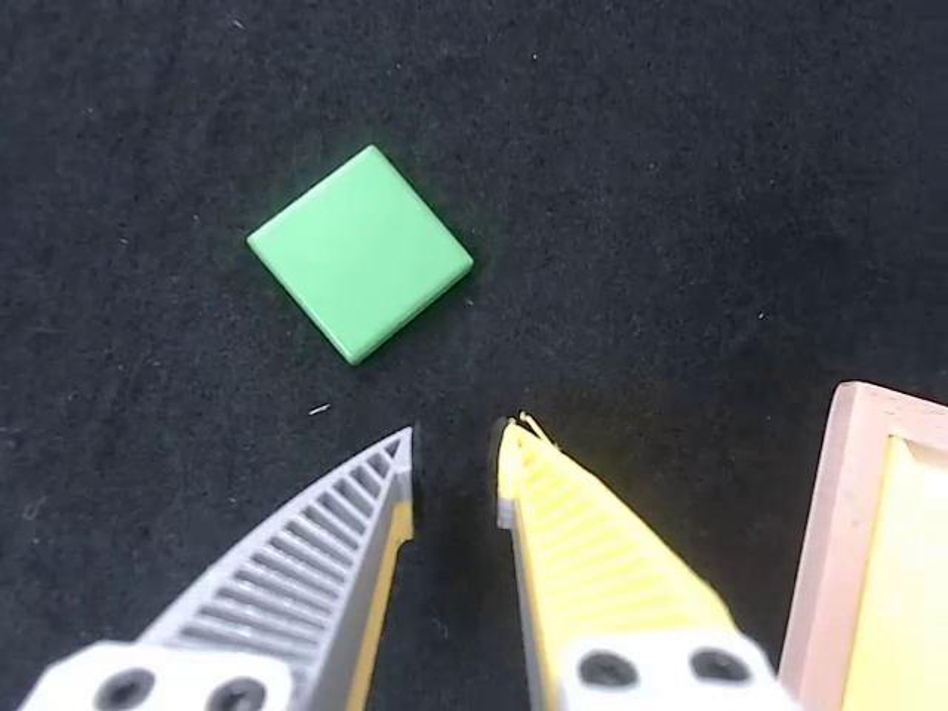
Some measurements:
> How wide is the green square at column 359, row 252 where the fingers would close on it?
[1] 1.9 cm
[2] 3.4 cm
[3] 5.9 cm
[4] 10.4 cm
[2]
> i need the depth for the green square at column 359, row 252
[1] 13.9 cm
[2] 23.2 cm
[1]
